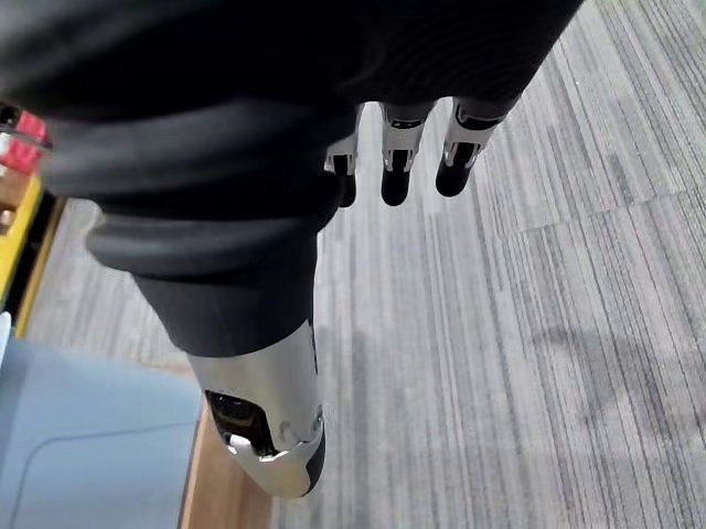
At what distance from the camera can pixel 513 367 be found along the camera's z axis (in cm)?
50.5

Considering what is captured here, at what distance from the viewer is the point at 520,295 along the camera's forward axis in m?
0.531

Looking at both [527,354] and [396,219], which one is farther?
[396,219]

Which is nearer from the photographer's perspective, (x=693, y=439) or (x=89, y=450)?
(x=693, y=439)

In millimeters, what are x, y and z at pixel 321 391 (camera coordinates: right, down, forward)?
(-46, 235, 675)

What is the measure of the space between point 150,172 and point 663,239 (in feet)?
2.056

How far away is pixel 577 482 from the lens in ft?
1.399

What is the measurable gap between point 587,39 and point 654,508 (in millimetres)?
744

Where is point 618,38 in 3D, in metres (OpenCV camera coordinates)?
(0.479, -0.416, 0.572)

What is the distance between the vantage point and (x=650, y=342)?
17.02 inches

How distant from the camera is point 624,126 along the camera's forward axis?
1.730 ft

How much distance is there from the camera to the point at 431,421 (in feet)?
1.782

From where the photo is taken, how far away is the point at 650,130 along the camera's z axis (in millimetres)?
507

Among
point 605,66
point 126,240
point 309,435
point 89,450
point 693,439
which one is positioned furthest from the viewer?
point 605,66

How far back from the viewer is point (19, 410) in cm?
40.1

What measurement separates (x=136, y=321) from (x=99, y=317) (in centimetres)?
30.2

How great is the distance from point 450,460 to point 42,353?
1.956 ft

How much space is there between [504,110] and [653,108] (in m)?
0.634

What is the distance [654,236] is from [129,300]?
148.3 cm

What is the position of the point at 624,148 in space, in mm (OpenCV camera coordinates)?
(439, -200, 519)

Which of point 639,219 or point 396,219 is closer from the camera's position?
point 639,219

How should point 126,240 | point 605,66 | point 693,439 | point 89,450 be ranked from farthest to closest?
1. point 605,66
2. point 89,450
3. point 693,439
4. point 126,240

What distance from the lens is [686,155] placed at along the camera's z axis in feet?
1.551
